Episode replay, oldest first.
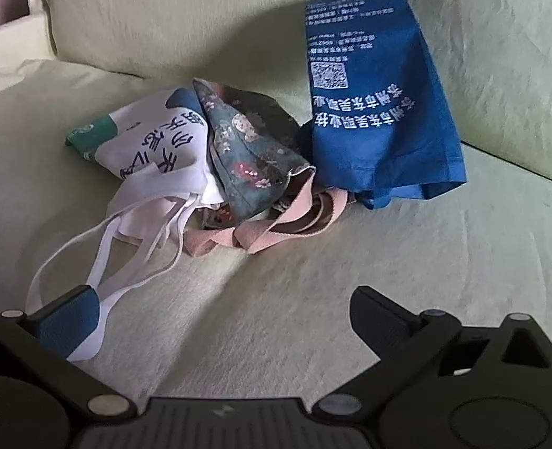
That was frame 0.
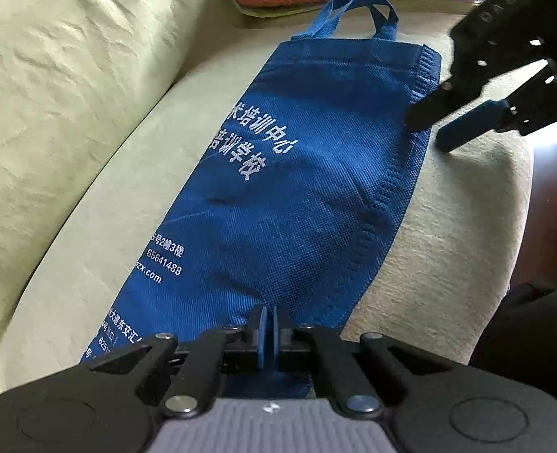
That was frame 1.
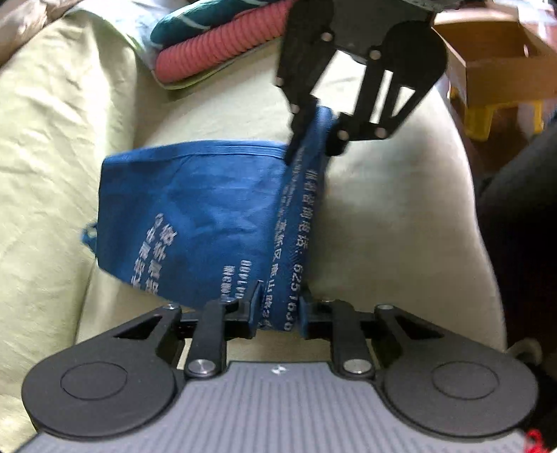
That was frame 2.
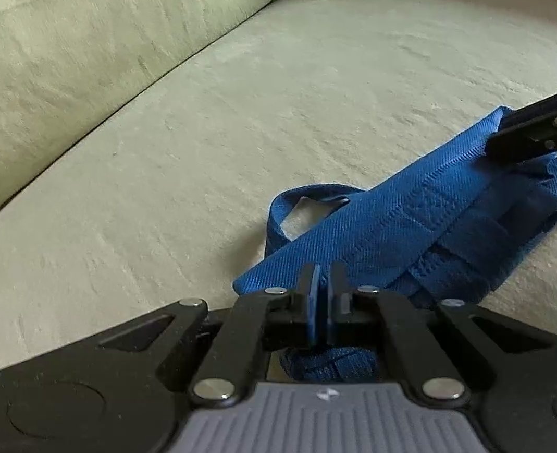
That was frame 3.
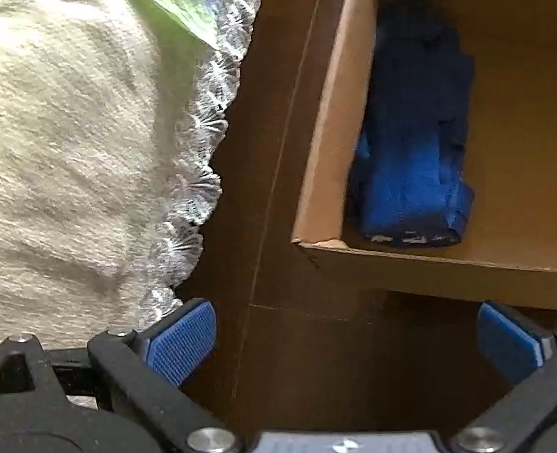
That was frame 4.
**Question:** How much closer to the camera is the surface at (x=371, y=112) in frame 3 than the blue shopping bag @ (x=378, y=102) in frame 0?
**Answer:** 0.207m

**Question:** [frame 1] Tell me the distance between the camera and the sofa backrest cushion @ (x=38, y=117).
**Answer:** 0.375m

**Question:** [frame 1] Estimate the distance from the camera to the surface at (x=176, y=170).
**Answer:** 0.329m

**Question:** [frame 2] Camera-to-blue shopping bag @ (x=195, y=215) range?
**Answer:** 0.183m

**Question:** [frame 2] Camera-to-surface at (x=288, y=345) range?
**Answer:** 0.163m

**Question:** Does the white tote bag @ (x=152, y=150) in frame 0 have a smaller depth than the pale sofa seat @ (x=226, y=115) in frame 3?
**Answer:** no

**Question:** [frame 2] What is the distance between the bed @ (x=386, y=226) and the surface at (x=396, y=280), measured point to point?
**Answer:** 0.040m

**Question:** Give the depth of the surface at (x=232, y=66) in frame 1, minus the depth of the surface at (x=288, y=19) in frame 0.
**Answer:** -0.214m

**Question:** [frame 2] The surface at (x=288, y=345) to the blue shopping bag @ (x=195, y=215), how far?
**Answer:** 0.111m

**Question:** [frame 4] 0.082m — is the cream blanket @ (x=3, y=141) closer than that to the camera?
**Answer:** no

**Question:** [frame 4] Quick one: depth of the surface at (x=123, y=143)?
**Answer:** 0.274m

